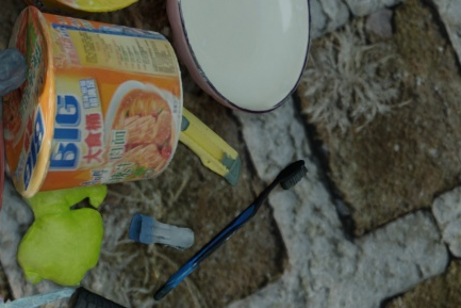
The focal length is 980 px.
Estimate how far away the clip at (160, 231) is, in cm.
85.0
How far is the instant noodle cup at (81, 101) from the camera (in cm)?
78.3
